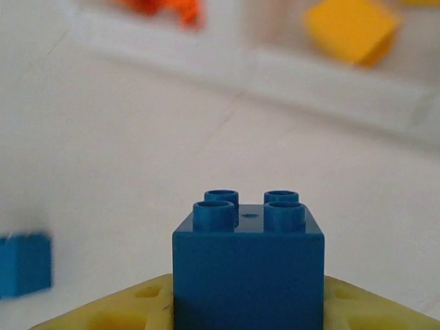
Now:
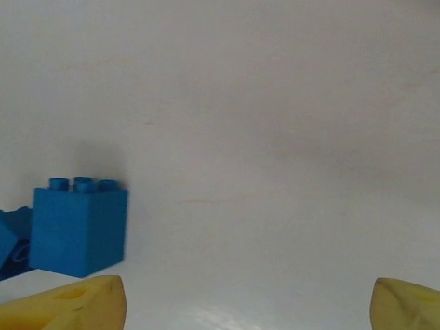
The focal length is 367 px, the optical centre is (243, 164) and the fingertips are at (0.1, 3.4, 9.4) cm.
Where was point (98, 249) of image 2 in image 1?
[27, 275]
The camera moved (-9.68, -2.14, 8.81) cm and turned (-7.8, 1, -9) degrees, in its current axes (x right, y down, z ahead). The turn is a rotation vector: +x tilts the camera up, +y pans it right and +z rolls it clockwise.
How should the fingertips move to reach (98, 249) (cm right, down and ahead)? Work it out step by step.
Same point in image 1: (27, 275)
Lens distortion: small
Corrected for the turn = (27, 275) rotated by (7.8, -1, 9) degrees = (13, 189)
Disparity in x = 13 - 98 = -85 px
Pixels from centre = 13 - 243 = -230 px
Depth = (focal length × move right - pixels from centre × move ahead) / disparity = (367 × (-9.68) - (-230) × 8.81) / (-85) = (-3552.56 - (-2026.3)) / (-85) = -1526.26 / (-85) = 18.0 cm
Right of the camera = (x - centre x) × depth / focal length = (98 - 243) × 18.0 / 367 = -7.1 cm
Down from the camera = (y - centre y) × depth / focal length = (249 - 164) × 18.0 / 367 = 4.2 cm
From the fingertips = (right, down, depth) - fingertips = (-7.1, 4.2, 18.0) - (0.1, 3.4, 9.4) = (-7.2, 0.8, 8.6) cm
Between the fingers? no
